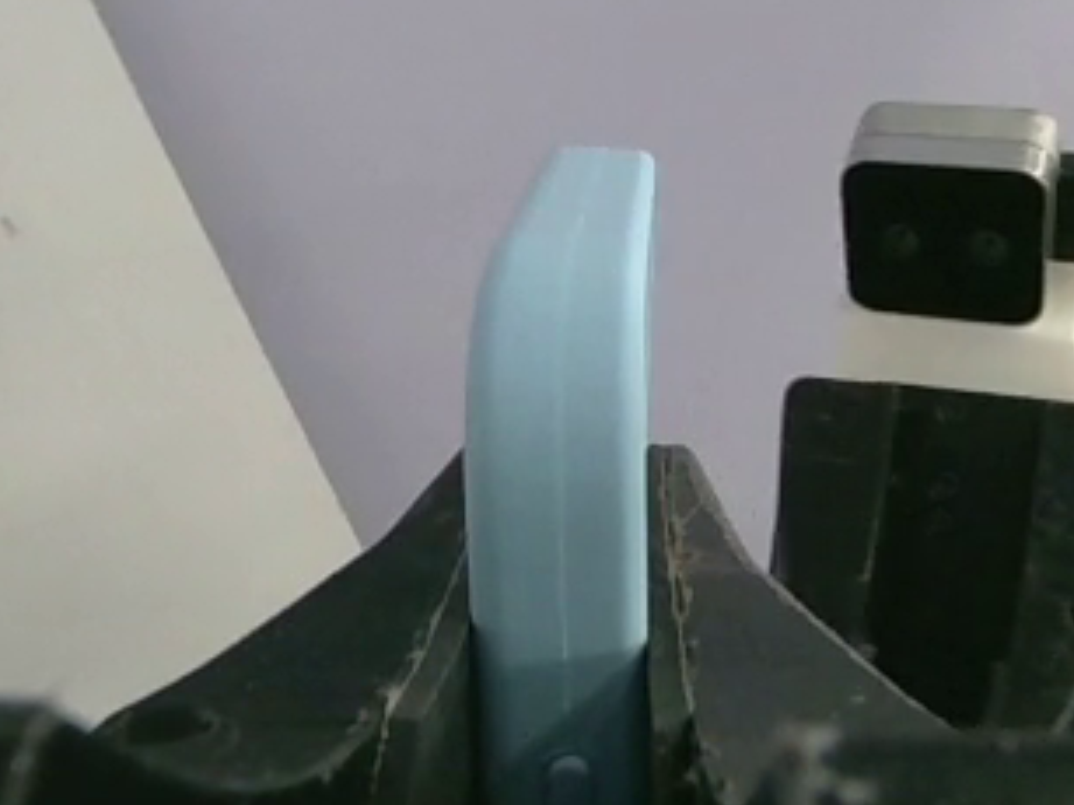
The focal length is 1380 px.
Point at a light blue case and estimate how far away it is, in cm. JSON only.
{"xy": [557, 344], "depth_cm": 9.4}
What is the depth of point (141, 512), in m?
0.676
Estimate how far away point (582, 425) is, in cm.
9.3
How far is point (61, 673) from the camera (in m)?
0.578
